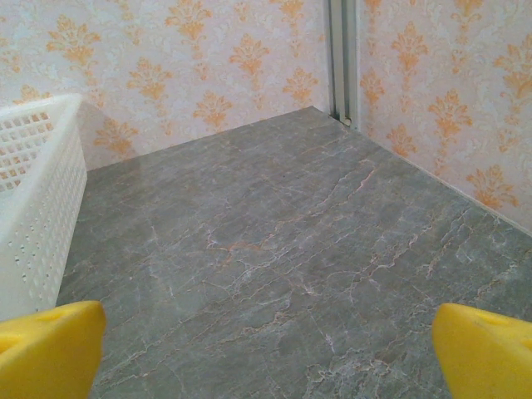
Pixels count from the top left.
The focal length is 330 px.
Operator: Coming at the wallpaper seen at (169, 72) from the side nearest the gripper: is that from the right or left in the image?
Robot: right
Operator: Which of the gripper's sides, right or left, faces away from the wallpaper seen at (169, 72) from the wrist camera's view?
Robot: right
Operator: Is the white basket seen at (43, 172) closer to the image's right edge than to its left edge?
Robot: no
